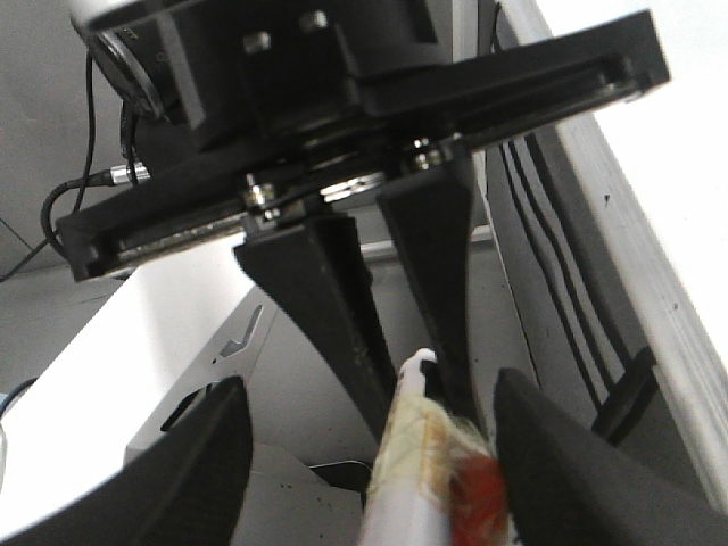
Depth of pixel (654,205) from the viewer?
Options: 47 centimeters | 168 centimeters | 88 centimeters | 25 centimeters
25 centimeters
Compare the depth of pixel (573,79) and pixel (50,366). Which is farther?
Options: pixel (573,79) | pixel (50,366)
pixel (50,366)
From this vantage point, how far off is pixel (611,168)?
Options: 27 centimeters | 58 centimeters
27 centimeters
what depth is pixel (546,529) at
Options: 5 centimeters | 4 centimeters | 8 centimeters | 2 centimeters
8 centimeters
How much distance separates the camera from pixel (447,327)?
Options: 13 centimeters | 6 centimeters | 9 centimeters
13 centimeters
What's the depth of pixel (587,99) in this frame?
Options: 3 centimeters | 14 centimeters | 29 centimeters | 7 centimeters
14 centimeters
Measure pixel (573,79) to pixel (50,366), straight line.
Options: 48 centimeters | 23 centimeters | 101 centimeters | 211 centimeters
48 centimeters
